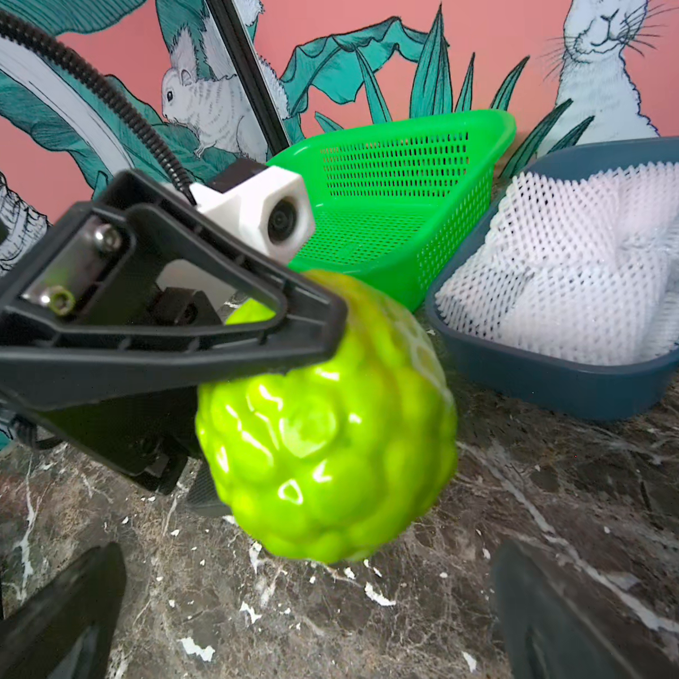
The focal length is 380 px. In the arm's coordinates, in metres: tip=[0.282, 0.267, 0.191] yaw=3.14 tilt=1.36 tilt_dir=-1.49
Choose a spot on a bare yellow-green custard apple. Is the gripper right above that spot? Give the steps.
Bare yellow-green custard apple: at (328, 434)
Spot straight below the gripper: (303, 566)
Error right in the image ≈ 0.017 m
Error up in the image ≈ 0.011 m
Image right, in the arm's axes = (cos(yaw), sin(yaw)) = (cos(3.14), sin(3.14)) = (-1.000, 0.002)
Image up, in the arm's axes = (-sin(yaw), cos(yaw)) = (-0.002, -1.000)
Move = error right · image right + error up · image up = 0.017 · (-1.000, 0.002) + 0.011 · (-0.002, -1.000) = (-0.017, -0.011) m
New position = tip + move = (0.282, 0.267) + (-0.017, -0.011) = (0.265, 0.256) m
Length of the move = √((-0.017)² + (-0.011)²) = 0.02025 m
Lined up (within 0.02 m)? 0.02025 ≥ 0.02, so no
